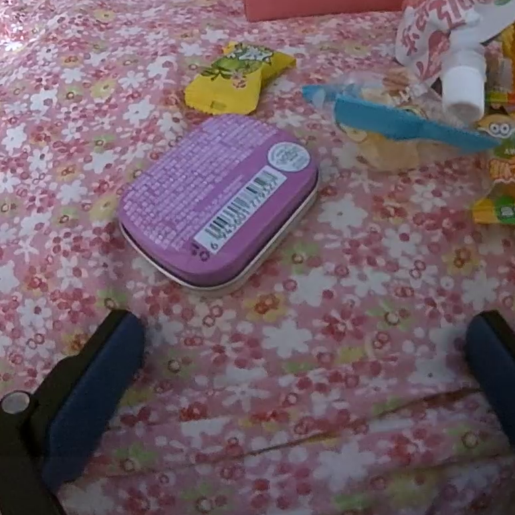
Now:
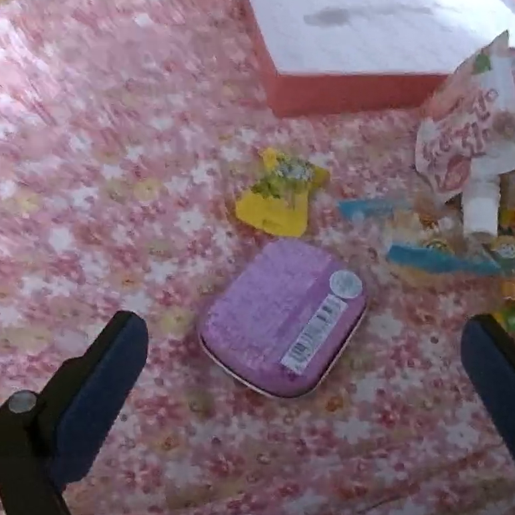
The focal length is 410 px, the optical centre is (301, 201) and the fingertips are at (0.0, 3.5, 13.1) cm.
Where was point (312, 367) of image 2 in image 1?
[232, 247]
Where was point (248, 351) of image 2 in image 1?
[160, 226]
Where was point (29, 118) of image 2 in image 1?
[10, 45]
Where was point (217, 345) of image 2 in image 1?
[131, 223]
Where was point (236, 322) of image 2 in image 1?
[153, 196]
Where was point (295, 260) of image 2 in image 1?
[234, 132]
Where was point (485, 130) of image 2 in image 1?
out of view
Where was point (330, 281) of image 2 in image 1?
[270, 152]
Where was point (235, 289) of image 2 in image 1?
[161, 164]
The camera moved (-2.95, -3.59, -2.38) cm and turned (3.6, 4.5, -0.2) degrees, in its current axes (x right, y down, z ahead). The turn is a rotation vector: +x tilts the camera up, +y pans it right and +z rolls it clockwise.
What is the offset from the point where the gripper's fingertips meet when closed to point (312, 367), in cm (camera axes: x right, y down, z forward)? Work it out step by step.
Same point in image 1: (232, 247)
Lens distortion: small
Without the rotation = (232, 247) rotated by (-3.6, -4.5, 0.2) degrees = (197, 274)
Parallax in x = 197 - 312 = -115 px
Pixels from centre = 197 - 301 = -104 px
Depth = (focal length × move right - pixels from centre × move ahead) / parallax = (410 × (-2.95) - (-104) × (-2.38)) / (-115) = (-1209.5 - 247.52) / (-115) = -1457.02 / (-115) = 12.7 cm
Right of the camera ≈ 0.4 cm
Down from the camera ≈ 5.5 cm
From the fingertips = (right, down, depth) - fingertips = (0.4, 5.5, 12.7) - (0.0, 3.5, 13.1) = (0.4, 2.0, -0.4) cm
Would closing now pinch that exact spot? no
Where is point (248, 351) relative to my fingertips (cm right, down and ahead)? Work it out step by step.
Same point in image 1: (160, 226)
Lens distortion: small
Without the rotation = (160, 226) rotated by (-3.6, -4.5, 0.2) degrees = (122, 253)
Parallax in x = 122 - 248 = -126 px
Pixels from centre = 122 - 301 = -179 px
Depth = (focal length × move right - pixels from centre × move ahead) / parallax = (410 × (-2.95) - (-179) × (-2.38)) / (-126) = (-1209.5 - 426.02) / (-126) = -1635.52 / (-126) = 13.0 cm
Right of the camera ≈ -1.8 cm
Down from the camera ≈ 5.0 cm
From the fingertips = (right, down, depth) - fingertips = (-1.8, 5.0, 13.0) - (0.0, 3.5, 13.1) = (-1.8, 1.5, -0.1) cm
Would closing now pinch that exact spot? maybe
